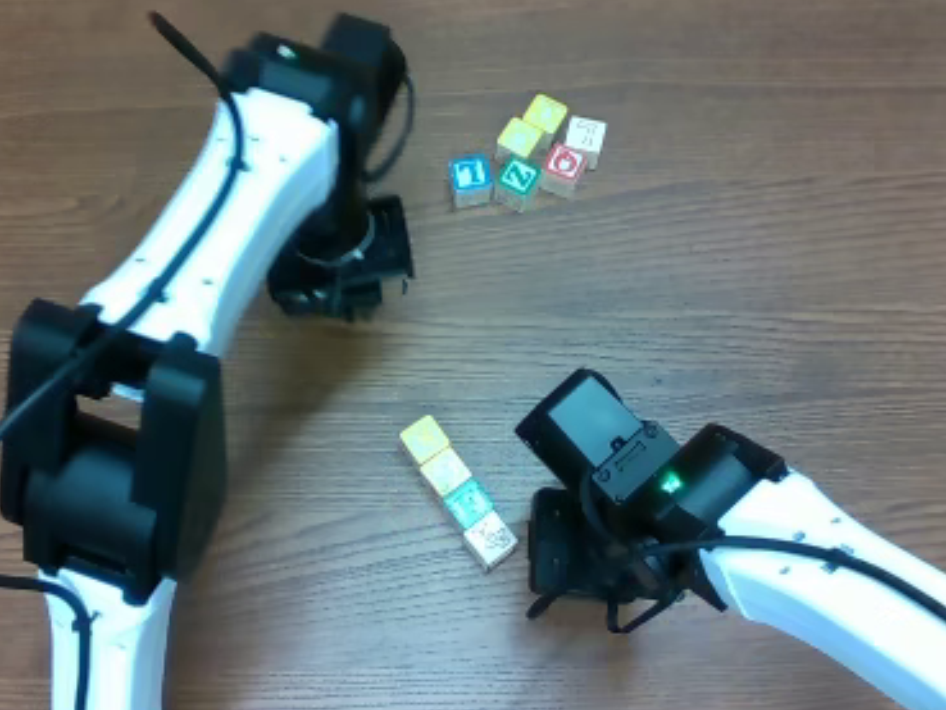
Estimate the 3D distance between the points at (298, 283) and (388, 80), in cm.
14.9
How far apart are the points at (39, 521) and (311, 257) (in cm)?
29.0
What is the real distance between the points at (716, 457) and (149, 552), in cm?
28.4
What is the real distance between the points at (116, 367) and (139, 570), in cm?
9.5
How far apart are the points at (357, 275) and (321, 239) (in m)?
0.05
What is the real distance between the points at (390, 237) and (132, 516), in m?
0.33
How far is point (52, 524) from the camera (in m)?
0.55
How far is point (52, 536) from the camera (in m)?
0.56
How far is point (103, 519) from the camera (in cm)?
53.6
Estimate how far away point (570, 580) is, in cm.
74.6
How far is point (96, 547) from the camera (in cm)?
54.6
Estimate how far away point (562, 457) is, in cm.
67.2
